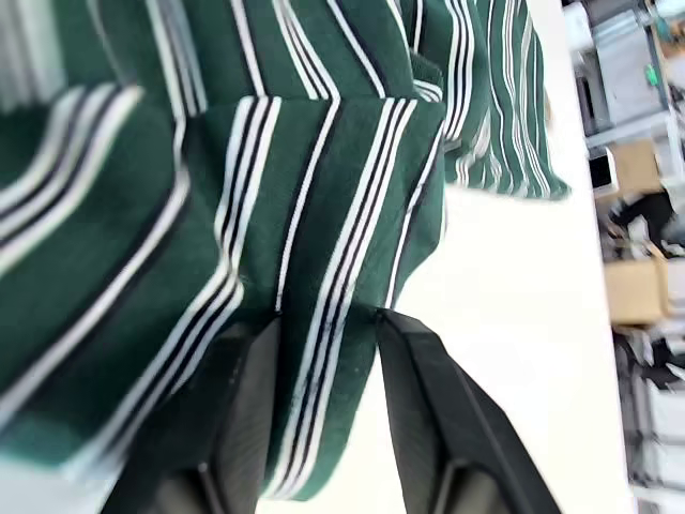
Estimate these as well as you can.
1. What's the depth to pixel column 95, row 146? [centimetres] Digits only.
6.7
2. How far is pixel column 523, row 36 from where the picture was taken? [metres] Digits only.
0.238
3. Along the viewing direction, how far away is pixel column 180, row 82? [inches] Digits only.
3.1
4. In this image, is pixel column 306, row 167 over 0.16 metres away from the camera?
No.
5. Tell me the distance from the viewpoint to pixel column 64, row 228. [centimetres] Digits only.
6.5
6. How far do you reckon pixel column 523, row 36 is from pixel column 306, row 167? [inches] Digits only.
9.9
